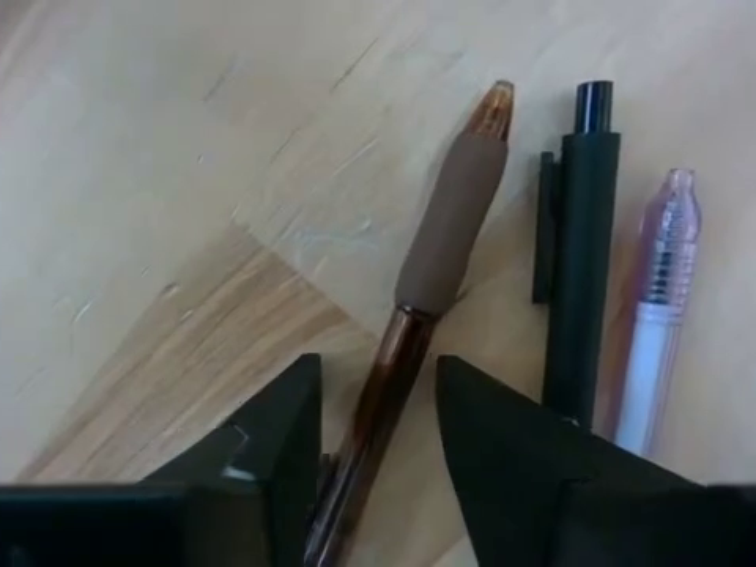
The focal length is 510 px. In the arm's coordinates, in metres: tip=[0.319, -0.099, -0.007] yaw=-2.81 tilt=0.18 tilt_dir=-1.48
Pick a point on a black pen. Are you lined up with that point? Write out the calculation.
Black pen: pixel (578, 252)
Where the gripper would land: (380, 378)
Gap right in the picture ≈ 0.032 m
Gap up in the picture ≈ 0.028 m
Picture right, in the arm's axes = (cos(yaw), sin(yaw)) = (cos(-2.81), sin(-2.81)) = (-0.946, -0.326)
Picture up, in the arm's axes = (-sin(yaw), cos(yaw)) = (0.326, -0.946)
Move = gap right × picture right + gap up × picture up = 0.032 × (-0.946, -0.326) + 0.028 × (0.326, -0.946) = (-0.021, -0.037) m
New position = tip + move = (0.319, -0.099) + (-0.021, -0.037) = (0.298, -0.136) m
Distance to move = √((-0.021)² + (-0.037)²) = 0.043 m
Lined up (within 0.02 m)? 0.043 ≥ 0.02, so no
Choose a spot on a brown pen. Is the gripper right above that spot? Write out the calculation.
Brown pen: pixel (448, 221)
Where the gripper would land: (380, 378)
Gap right in the picture ≈ 0.010 m
Gap up in the picture ≈ 0.034 m
Picture right, in the arm's axes = (cos(yaw), sin(yaw)) = (cos(-2.81), sin(-2.81)) = (-0.946, -0.326)
Picture up, in the arm's axes = (-sin(yaw), cos(yaw)) = (0.326, -0.946)
Move = gap right × picture right + gap up × picture up = 0.010 × (-0.946, -0.326) + 0.034 × (0.326, -0.946) = (0.002, -0.035) m
New position = tip + move = (0.319, -0.099) + (0.002, -0.035) = (0.321, -0.134) m
Distance to move = √(0.002² + (-0.035)²) = 0.035 m
Lined up (within 0.02 m)? 0.035 ≥ 0.02, so no
